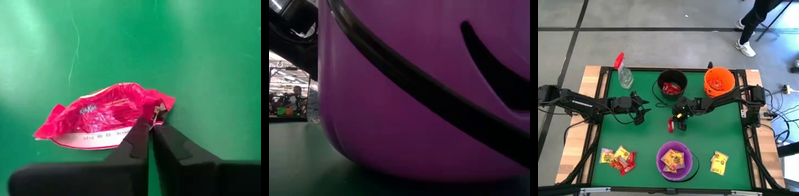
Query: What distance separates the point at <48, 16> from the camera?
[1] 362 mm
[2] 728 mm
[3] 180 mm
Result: [3] 180 mm
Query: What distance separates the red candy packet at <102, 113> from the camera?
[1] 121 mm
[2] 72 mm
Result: [1] 121 mm
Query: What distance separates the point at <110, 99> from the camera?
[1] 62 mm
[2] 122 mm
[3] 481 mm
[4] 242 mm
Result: [2] 122 mm
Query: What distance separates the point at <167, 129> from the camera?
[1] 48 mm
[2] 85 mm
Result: [2] 85 mm
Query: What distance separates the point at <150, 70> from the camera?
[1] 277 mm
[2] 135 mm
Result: [2] 135 mm
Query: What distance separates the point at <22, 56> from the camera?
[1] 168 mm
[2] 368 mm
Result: [1] 168 mm
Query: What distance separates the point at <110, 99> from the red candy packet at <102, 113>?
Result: 11 mm
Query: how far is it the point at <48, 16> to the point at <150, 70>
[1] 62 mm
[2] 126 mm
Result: [2] 126 mm
